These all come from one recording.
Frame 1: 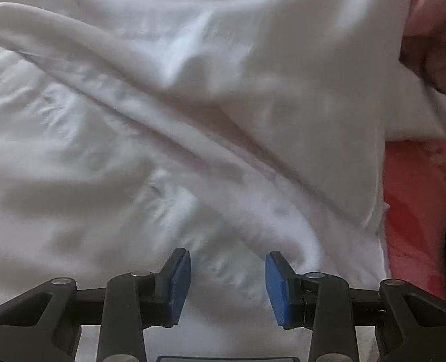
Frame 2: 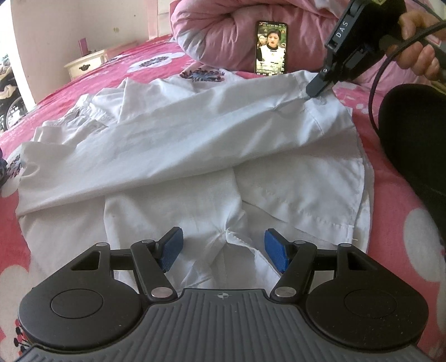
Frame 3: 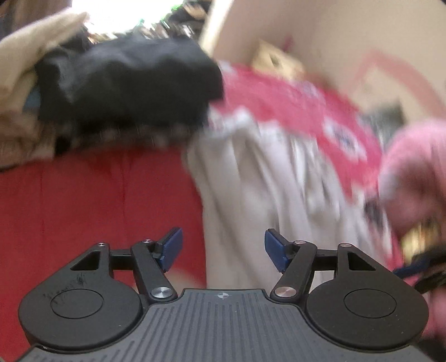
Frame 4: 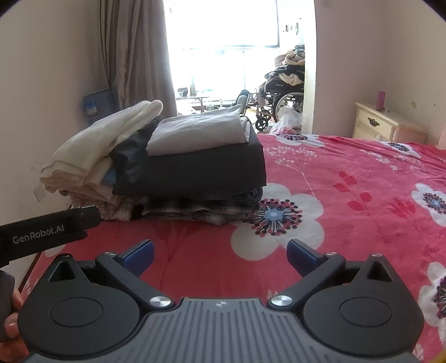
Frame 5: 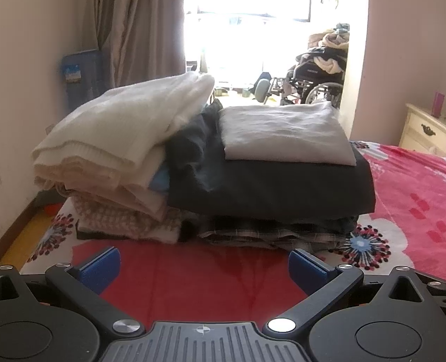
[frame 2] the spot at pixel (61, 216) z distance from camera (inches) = 7.0
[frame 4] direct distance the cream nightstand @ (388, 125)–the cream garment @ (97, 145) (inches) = 62.2
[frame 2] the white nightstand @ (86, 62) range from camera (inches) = 42.3
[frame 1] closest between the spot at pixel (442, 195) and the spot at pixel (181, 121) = spot at pixel (181, 121)
